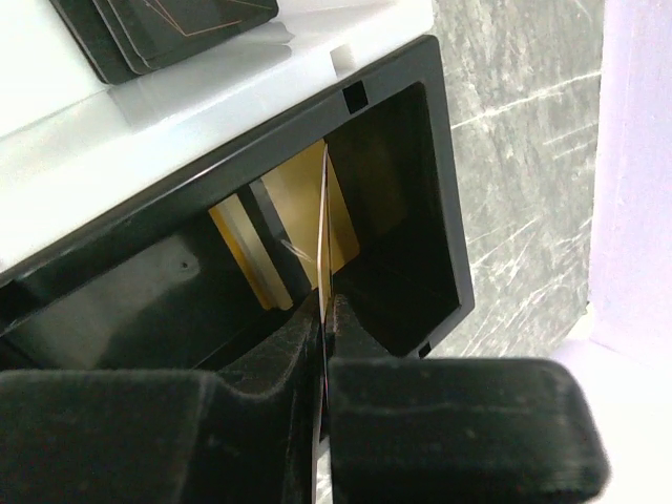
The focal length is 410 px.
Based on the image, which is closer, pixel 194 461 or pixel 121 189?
pixel 194 461

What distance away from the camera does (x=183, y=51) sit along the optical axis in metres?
0.138

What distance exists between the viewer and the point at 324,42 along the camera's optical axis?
102 millimetres

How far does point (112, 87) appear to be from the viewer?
0.449 ft

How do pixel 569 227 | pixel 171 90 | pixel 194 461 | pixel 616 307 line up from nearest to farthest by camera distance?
pixel 194 461, pixel 171 90, pixel 569 227, pixel 616 307

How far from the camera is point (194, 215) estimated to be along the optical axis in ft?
0.314

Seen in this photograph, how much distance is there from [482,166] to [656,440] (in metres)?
0.420

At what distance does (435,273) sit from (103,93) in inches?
5.61

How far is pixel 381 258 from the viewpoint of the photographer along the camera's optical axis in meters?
0.210

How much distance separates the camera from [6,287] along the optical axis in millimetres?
77

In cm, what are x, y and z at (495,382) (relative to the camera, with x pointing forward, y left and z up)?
(3.3, -1.2, -1.1)

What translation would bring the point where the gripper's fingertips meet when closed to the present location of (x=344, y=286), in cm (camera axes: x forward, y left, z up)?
(5.9, -0.4, -0.2)

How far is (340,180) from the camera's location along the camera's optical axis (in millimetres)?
197

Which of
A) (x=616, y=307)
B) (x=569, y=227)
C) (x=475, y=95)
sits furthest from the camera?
(x=616, y=307)

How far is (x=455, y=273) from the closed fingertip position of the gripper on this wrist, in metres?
0.055

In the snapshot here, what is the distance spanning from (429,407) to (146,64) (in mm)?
144

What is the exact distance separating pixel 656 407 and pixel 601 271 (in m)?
0.176

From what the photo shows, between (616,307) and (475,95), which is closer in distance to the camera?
(475,95)

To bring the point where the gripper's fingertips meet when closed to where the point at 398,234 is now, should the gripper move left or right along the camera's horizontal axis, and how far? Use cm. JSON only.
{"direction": "right", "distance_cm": 2.8}

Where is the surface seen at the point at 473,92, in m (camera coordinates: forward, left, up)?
(0.259, -0.082, 0.099)

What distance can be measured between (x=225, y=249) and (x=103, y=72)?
82mm

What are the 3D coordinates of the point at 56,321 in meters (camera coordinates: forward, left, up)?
(0.157, 0.110, -0.028)

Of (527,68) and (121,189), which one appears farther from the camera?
(527,68)

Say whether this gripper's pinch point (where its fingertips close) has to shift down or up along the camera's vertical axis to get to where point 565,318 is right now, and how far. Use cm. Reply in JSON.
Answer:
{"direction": "down", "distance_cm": 6.9}

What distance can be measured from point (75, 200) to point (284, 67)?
54mm

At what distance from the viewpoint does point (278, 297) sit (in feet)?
0.669

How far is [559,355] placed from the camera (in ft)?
1.880
